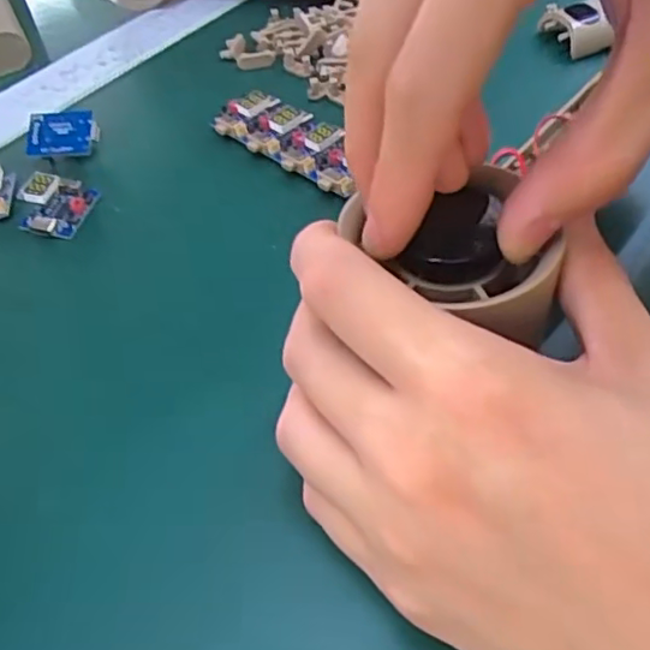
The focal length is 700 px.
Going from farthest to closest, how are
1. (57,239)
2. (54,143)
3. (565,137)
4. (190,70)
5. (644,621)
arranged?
(190,70) → (54,143) → (57,239) → (565,137) → (644,621)

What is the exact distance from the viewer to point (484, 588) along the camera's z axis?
0.144 m

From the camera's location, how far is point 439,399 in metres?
0.143

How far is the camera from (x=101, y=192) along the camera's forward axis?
0.967 feet

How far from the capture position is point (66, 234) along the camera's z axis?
281 millimetres

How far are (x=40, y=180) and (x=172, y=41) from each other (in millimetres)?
142

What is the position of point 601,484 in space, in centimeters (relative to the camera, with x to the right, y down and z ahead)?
(5.3, 3.0, 13.1)

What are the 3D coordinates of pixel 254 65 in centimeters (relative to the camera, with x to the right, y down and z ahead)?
(-3.6, -13.1, 35.3)

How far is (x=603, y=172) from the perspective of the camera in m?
0.154

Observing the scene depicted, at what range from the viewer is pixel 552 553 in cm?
13.4

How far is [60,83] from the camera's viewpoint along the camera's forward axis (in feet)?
1.180

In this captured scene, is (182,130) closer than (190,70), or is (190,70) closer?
(182,130)

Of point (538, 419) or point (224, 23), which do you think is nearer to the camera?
point (538, 419)

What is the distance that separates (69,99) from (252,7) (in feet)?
0.393

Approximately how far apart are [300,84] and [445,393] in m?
0.242

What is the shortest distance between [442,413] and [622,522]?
39 millimetres

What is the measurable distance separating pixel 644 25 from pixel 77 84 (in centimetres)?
29.6

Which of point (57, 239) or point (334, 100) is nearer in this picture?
point (57, 239)

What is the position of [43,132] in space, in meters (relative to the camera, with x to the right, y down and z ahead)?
(-0.124, -0.085, 0.312)

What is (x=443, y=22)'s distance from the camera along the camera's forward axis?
0.133m

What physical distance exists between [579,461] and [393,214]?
0.226 feet

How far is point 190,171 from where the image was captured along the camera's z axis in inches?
12.03

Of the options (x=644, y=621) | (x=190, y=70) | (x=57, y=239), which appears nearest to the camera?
(x=644, y=621)
